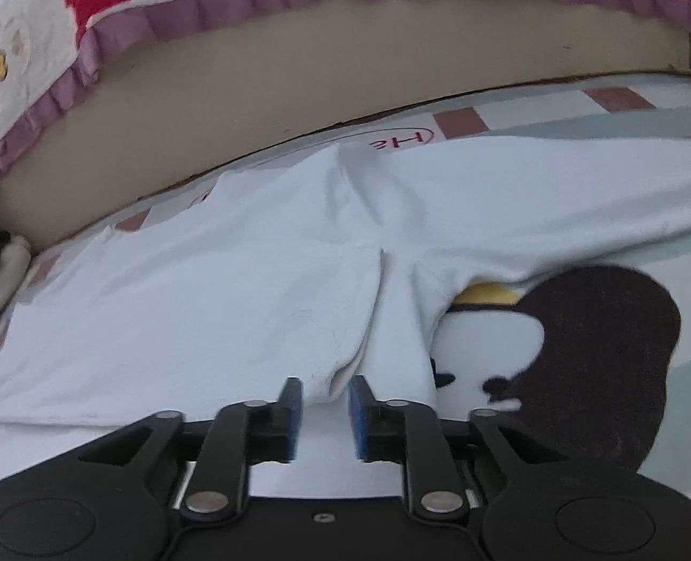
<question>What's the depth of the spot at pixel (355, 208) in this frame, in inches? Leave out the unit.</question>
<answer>11.2</answer>
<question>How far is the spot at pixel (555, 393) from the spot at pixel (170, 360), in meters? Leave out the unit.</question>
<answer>0.233</answer>
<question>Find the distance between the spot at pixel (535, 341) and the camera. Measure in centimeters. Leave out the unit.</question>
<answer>18.6</answer>
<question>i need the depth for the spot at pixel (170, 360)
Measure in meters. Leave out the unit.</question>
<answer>0.248</answer>
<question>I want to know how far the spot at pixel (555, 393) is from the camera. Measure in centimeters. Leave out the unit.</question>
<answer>16.3</answer>
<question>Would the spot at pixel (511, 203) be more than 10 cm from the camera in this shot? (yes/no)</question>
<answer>Yes</answer>
